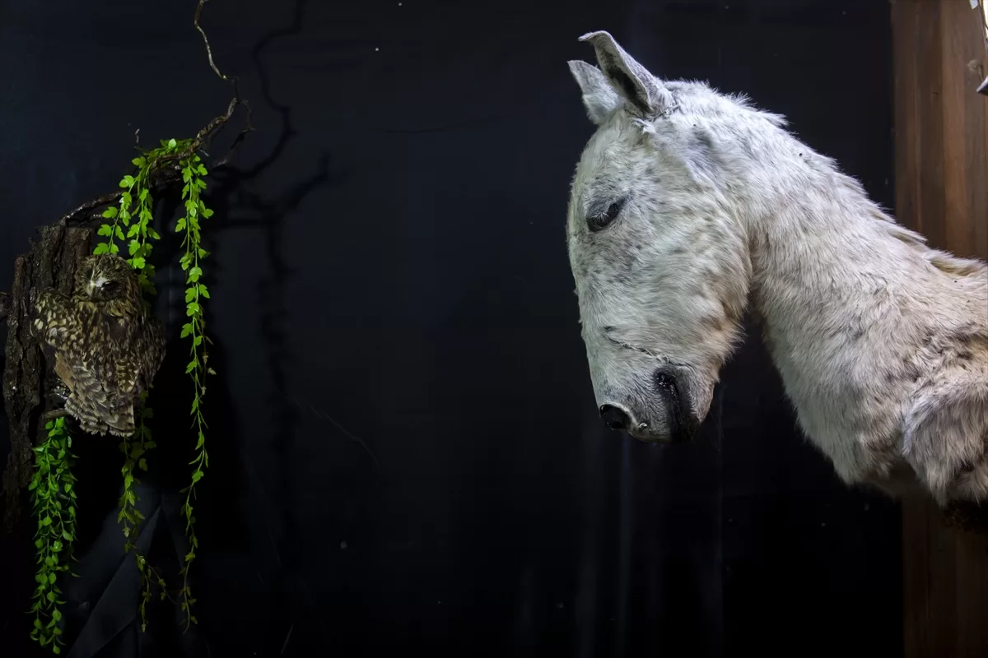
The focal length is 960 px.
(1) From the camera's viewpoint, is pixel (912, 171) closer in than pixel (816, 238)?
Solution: no
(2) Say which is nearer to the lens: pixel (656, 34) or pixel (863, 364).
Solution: pixel (863, 364)
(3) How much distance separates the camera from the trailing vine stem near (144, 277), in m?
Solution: 1.72
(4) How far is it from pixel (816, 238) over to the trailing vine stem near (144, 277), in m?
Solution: 1.14
